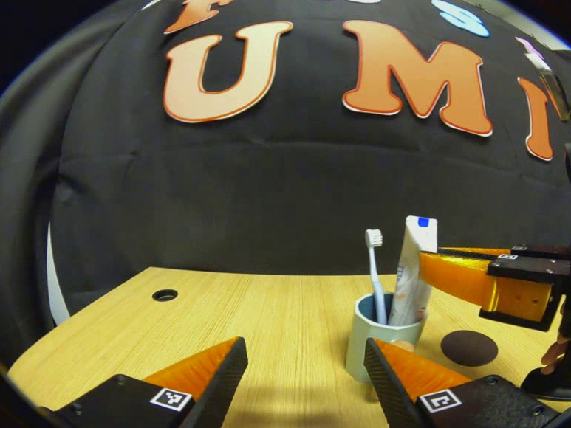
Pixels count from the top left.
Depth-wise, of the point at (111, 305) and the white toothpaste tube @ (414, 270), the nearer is the white toothpaste tube @ (414, 270).
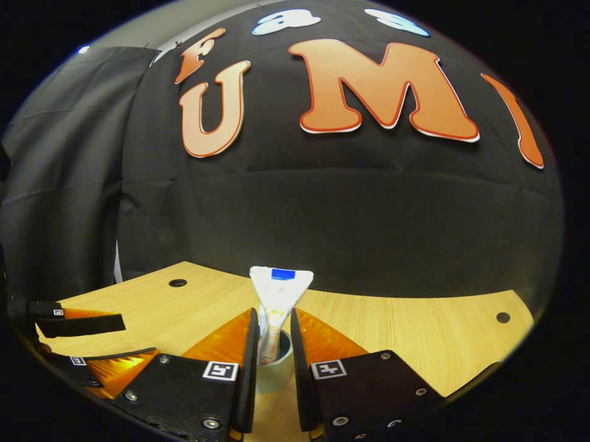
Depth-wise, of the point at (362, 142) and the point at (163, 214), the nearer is the point at (362, 142).
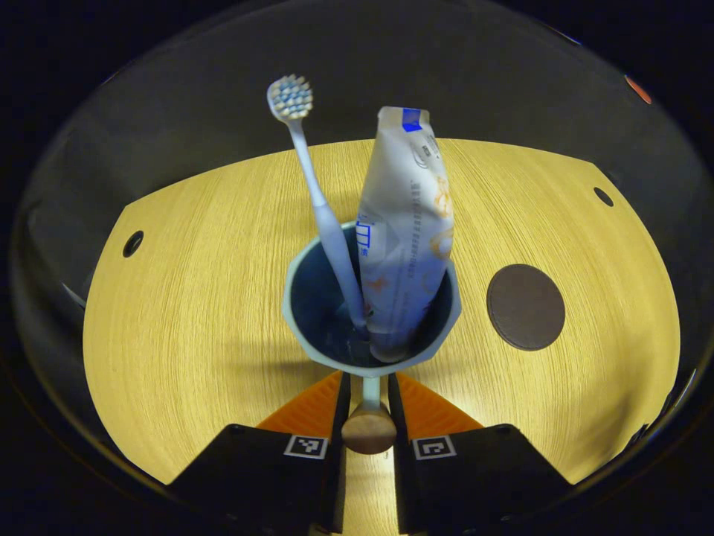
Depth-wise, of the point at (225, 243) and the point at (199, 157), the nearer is the point at (225, 243).
